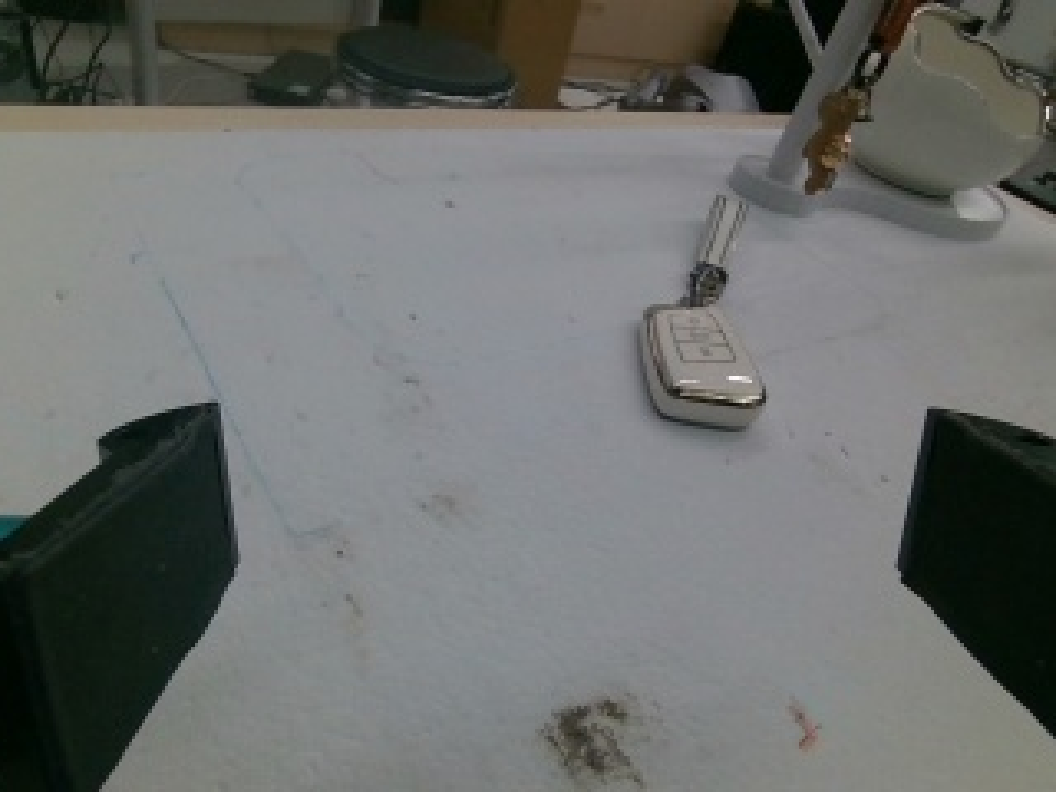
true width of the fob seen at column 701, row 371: 0.04 metres.
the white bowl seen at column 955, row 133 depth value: 0.46 metres.
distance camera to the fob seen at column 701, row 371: 0.26 metres.
